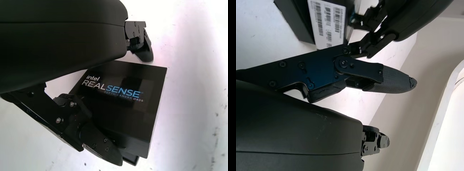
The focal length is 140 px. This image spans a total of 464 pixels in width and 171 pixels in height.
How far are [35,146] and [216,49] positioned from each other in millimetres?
341

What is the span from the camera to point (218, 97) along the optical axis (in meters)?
0.231

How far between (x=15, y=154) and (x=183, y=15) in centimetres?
37.4

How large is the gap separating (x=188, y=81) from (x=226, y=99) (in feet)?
0.219

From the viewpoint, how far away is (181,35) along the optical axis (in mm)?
256

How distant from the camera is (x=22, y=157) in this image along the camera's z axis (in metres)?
0.205

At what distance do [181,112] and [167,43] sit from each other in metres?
0.123

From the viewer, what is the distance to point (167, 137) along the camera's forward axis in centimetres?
21.9

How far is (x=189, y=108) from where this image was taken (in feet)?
0.750

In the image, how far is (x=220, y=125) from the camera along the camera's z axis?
0.221 m

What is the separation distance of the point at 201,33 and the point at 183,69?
0.081 meters

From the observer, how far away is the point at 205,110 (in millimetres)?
227

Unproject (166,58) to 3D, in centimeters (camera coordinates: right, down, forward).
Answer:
(9.2, -4.5, 24.5)

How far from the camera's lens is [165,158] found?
21.1 cm

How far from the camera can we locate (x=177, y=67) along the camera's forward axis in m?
0.241

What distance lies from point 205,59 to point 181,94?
0.256 feet

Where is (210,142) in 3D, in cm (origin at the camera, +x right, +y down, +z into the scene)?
(15.0, 9.0, 21.6)

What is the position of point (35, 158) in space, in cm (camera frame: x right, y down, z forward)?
(-11.6, 11.0, 20.4)
